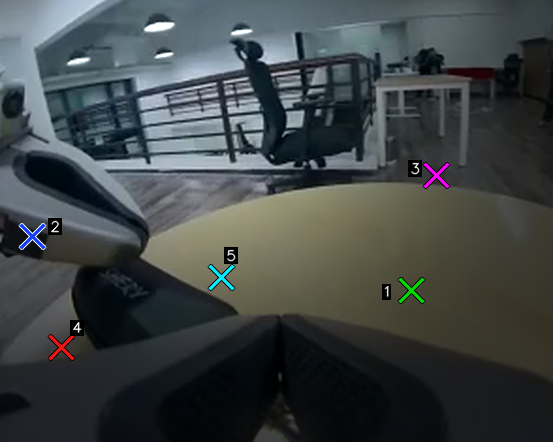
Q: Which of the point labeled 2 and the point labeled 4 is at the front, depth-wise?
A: The point labeled 2
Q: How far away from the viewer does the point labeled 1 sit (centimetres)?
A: About 22.4 centimeters
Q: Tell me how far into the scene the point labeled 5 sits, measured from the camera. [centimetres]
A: About 27.3 centimeters
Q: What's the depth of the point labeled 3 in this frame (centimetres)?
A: About 217.3 centimeters
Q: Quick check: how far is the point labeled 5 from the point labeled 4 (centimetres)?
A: About 15.2 centimeters
